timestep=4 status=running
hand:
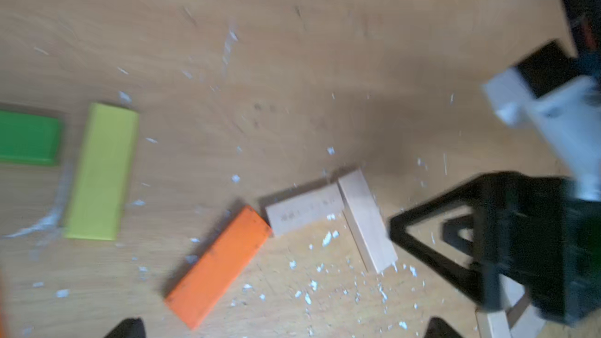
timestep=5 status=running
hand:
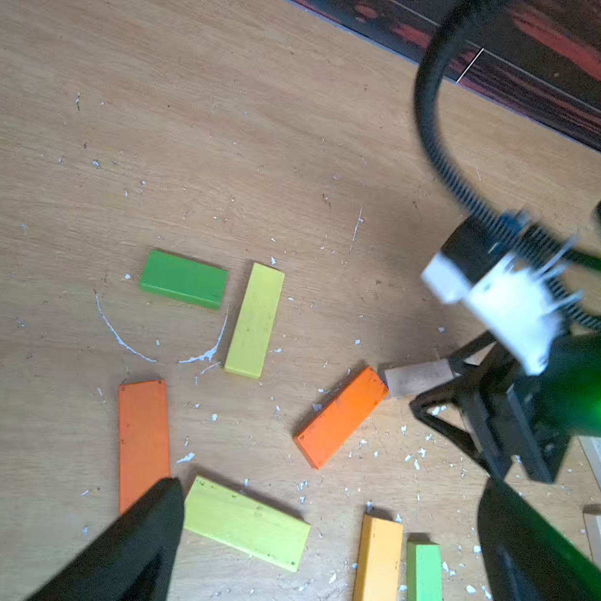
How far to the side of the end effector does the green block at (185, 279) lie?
left by 10.8 cm
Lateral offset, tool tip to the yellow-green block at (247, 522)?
left by 5.2 cm
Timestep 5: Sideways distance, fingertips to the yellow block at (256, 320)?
left by 5.5 cm
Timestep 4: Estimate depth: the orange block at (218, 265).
23.7 cm
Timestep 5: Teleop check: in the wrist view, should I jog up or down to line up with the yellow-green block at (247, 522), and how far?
down by 14.0 cm
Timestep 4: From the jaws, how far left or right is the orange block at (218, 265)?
left by 4.4 cm
